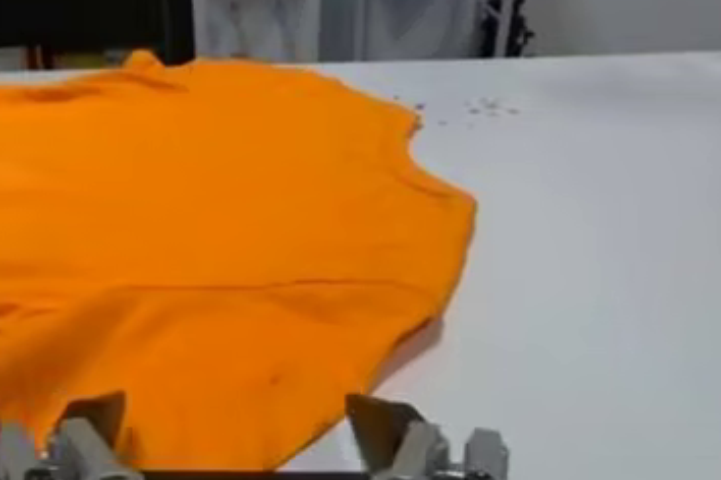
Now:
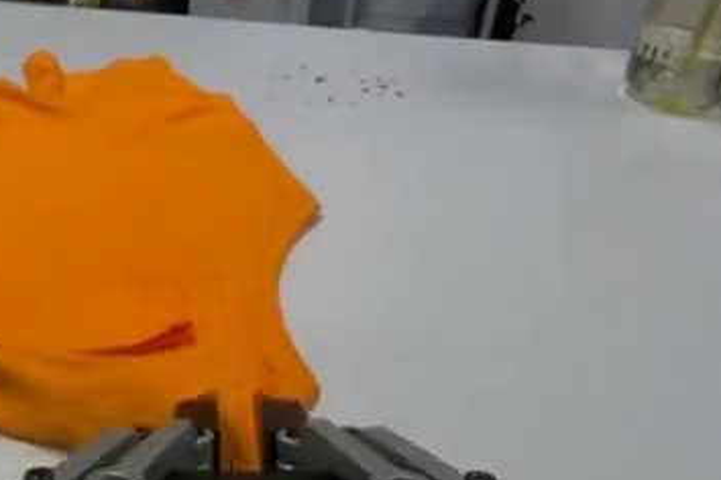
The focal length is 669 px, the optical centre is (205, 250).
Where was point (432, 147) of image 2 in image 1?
[587, 156]
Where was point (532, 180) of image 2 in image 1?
out of view
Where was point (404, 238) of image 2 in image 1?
[625, 250]
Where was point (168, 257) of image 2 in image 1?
[367, 297]
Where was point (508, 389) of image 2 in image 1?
out of view
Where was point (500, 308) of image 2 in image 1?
out of view
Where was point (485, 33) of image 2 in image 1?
hidden
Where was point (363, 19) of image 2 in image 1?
hidden
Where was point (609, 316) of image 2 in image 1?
out of view
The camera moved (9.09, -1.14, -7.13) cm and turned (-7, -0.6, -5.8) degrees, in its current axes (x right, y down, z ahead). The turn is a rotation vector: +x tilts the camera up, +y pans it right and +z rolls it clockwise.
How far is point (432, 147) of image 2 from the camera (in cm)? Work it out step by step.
Match in image 1: (587, 156)
Lens distortion: small
Without the rotation = (587, 156) rotated by (7, 0.6, 5.8) degrees = (617, 111)
Parallax in x = 617 − 432 = 185 px
Pixels from centre = 617 − 205 = 412 px
Depth = (focal length × move right − pixels from centre × move ahead) / parallax = (669 × 9.09 − 412 × (-7.13)) / 185 = (6081.21 − (-2937.56)) / 185 = 9018.77 / 185 = 48.8 cm
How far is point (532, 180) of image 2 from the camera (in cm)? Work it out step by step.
Match in image 1: out of view, so can't triangulate
Estimated depth ≈ 45.1 cm
